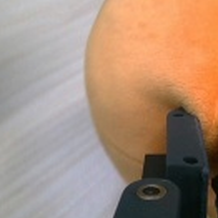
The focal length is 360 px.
the spot at pixel (183, 19) z distance from camera: 105 mm
front-most of the spot at pixel (167, 14), the spot at pixel (55, 80): the spot at pixel (167, 14)
the spot at pixel (68, 19)–the spot at pixel (84, 25) distance: 17 mm
the spot at pixel (68, 19) depth from viewpoint: 325 mm
the spot at pixel (172, 172) compared to the spot at pixel (84, 25), nearer: the spot at pixel (172, 172)
depth reading for the spot at pixel (48, 55): 294 mm
